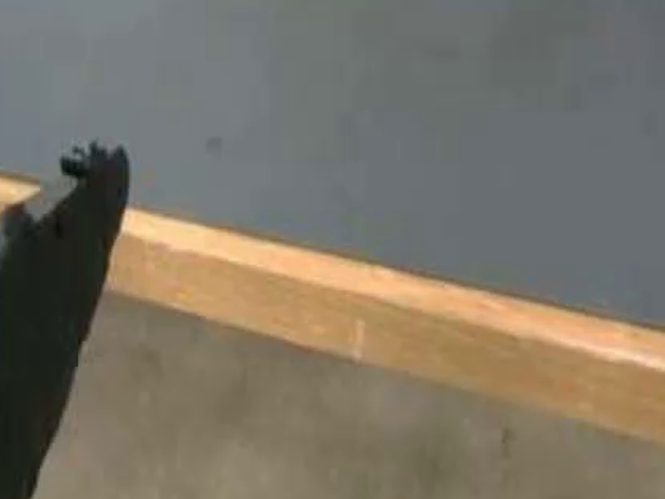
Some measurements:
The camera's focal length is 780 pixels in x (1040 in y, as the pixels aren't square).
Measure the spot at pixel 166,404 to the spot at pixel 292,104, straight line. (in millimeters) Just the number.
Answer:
1070
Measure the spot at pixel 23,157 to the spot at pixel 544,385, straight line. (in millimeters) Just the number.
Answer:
199
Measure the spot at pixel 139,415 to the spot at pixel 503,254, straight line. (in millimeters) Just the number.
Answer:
1137
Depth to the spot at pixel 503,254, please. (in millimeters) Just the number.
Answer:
254
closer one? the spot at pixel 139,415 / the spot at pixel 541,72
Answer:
spot at pixel 541,72
